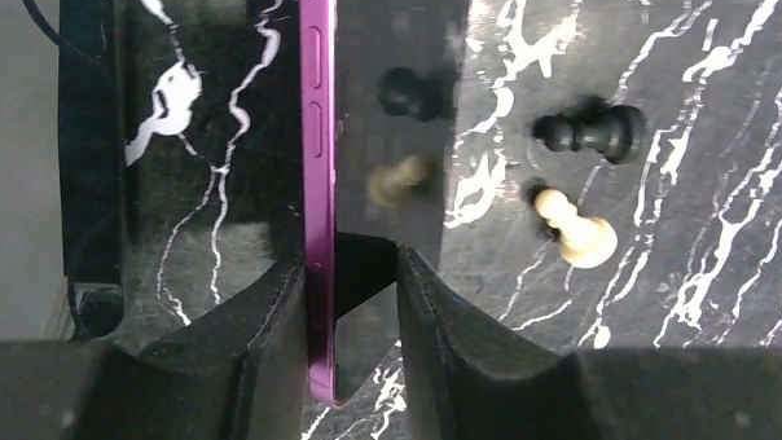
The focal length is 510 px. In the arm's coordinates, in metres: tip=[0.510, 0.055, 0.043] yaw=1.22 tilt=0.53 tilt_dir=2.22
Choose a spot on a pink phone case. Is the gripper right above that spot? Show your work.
Pink phone case: pixel (320, 300)
Going straight down, the gripper lands at: (354, 256)
Error right in the image ≈ -0.017 m
Error up in the image ≈ 0.008 m (measured in the arm's xy plane; from this camera angle, the point appears below the landing spot)
Image right, in the arm's axes = (cos(yaw), sin(yaw)) = (cos(1.22), sin(1.22)) = (0.344, 0.939)
Image up, in the arm's axes = (-sin(yaw), cos(yaw)) = (-0.939, 0.344)
Move = error right × image right + error up × image up = -0.017 × (0.344, 0.939) + 0.008 × (-0.939, 0.344) = (-0.013, -0.013) m
Goal = tip + move = (0.510, 0.055) + (-0.013, -0.013) = (0.497, 0.042) m
Distance to move = √((-0.013)² + (-0.013)²) = 0.018 m
Lined up (within 0.02 m)? 0.018 < 0.02, so yes
